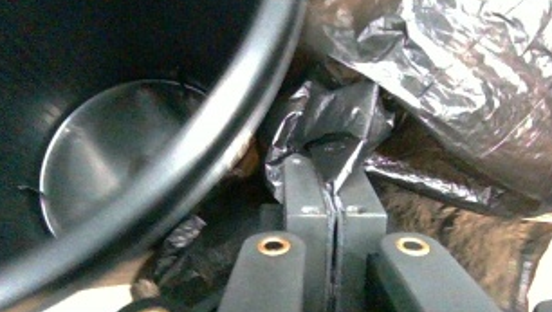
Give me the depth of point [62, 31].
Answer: Around 29.5 cm
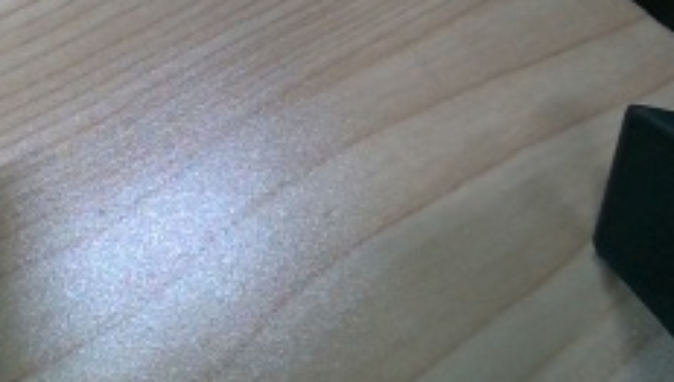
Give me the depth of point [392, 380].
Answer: Around 9.3 cm
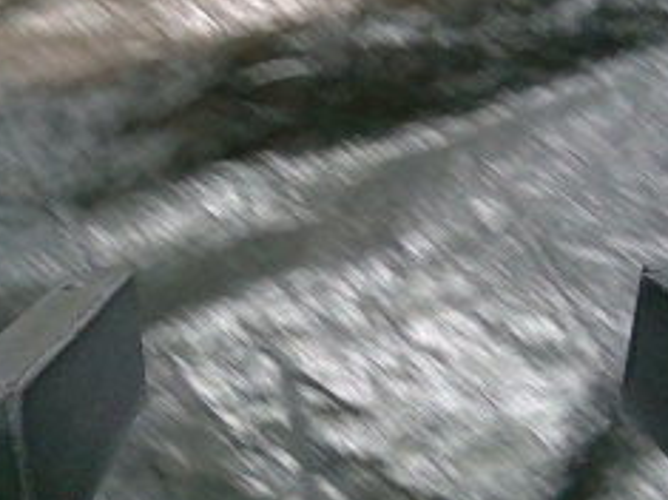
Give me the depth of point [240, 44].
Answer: Around 20.8 cm
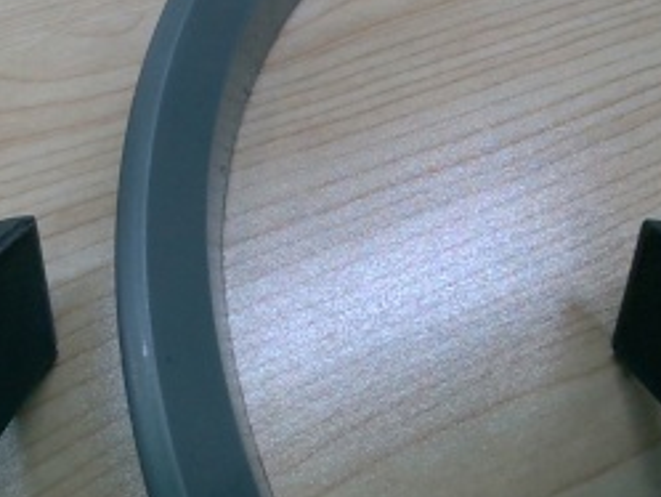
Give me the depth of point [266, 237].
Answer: Around 10.3 cm
